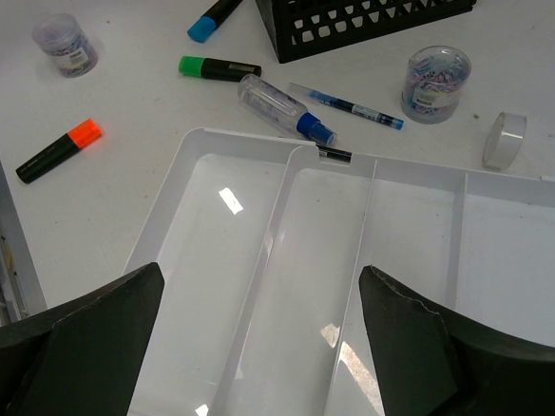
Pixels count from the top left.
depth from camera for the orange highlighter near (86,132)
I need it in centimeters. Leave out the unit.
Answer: 44.1
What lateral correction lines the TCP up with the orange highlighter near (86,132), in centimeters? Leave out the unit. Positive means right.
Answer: -22.1
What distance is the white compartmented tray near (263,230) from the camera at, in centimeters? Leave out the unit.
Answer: 36.6
